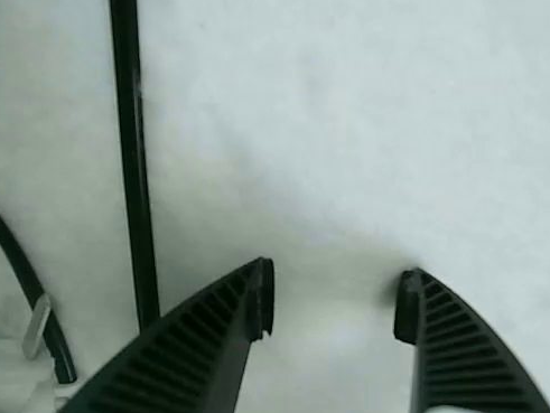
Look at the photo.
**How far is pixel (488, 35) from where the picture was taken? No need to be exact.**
12 centimeters

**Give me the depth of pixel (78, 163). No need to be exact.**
14 centimeters

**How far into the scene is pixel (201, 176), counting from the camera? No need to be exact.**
14 centimeters

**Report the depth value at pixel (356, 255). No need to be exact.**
14 centimeters

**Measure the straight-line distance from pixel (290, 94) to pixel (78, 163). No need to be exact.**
6 centimeters

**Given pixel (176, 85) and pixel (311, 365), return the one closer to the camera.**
pixel (176, 85)

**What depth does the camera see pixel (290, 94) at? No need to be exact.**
13 centimeters

